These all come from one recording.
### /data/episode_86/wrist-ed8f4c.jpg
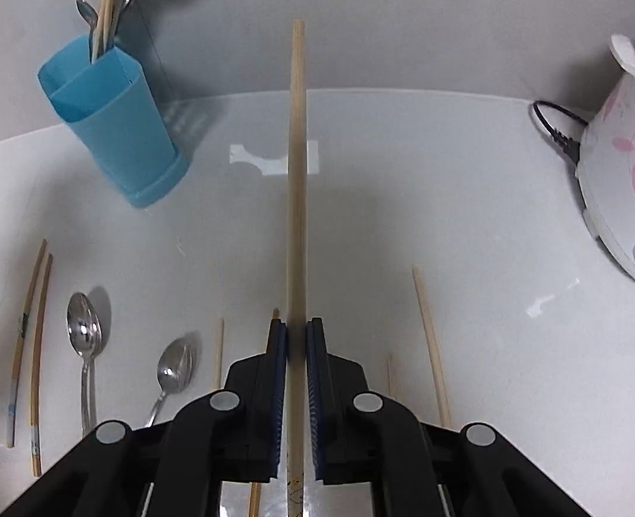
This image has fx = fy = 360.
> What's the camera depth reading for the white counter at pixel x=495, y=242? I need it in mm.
approx. 321 mm
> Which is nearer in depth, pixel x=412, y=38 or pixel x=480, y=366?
pixel x=480, y=366
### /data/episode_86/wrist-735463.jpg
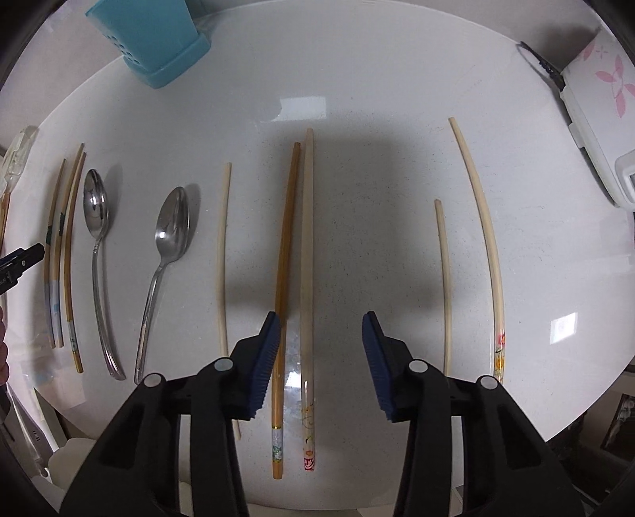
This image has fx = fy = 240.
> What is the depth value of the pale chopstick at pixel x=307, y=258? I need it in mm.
approx. 143 mm
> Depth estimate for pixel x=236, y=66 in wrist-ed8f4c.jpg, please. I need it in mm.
approx. 355 mm
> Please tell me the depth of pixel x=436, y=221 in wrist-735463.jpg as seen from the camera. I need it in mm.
approx. 144 mm
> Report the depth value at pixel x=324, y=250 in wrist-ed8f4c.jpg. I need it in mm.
approx. 321 mm
